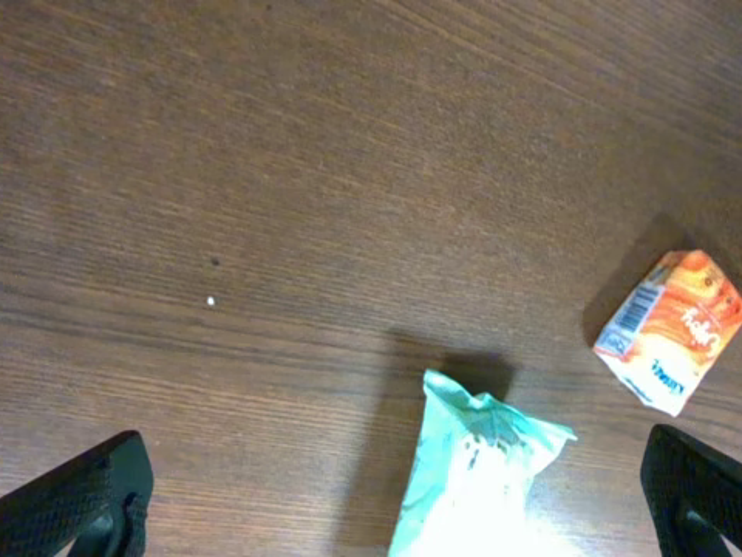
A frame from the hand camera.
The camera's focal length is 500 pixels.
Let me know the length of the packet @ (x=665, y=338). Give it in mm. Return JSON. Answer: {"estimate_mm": 79}
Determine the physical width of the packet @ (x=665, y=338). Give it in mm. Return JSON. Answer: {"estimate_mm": 55}
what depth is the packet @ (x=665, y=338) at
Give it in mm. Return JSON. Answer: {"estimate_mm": 256}
